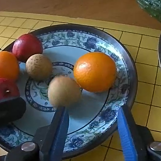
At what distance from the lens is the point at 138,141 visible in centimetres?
8.1

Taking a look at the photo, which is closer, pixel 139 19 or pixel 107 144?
pixel 107 144

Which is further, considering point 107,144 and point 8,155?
point 107,144

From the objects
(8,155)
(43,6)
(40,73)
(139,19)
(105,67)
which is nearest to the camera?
(8,155)

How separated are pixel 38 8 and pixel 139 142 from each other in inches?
10.61

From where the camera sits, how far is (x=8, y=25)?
25.9 cm

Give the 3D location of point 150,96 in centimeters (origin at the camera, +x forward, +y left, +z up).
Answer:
(15.6, -6.0, -1.5)

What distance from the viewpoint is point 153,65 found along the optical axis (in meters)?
0.18

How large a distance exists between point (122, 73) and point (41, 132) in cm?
9.5

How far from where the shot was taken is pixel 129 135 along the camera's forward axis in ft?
0.28

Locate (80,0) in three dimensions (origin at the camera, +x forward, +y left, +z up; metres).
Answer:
(0.280, 0.002, 0.127)

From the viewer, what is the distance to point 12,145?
0.441ft

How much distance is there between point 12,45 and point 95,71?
0.361 ft

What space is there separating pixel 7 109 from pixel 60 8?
199mm

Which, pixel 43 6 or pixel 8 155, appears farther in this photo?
pixel 43 6

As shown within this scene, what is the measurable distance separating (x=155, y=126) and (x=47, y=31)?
154 mm

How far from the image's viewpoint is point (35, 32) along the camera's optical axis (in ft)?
0.69

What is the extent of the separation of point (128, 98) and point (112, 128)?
0.091 ft

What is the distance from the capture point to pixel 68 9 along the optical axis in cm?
26.8

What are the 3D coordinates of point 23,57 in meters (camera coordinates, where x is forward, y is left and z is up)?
(0.177, 0.056, 0.021)

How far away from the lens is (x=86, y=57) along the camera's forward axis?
0.15 meters

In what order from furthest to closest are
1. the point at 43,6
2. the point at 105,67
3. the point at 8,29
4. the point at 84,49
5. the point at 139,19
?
the point at 43,6
the point at 8,29
the point at 139,19
the point at 84,49
the point at 105,67

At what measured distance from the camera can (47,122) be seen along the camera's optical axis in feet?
0.50
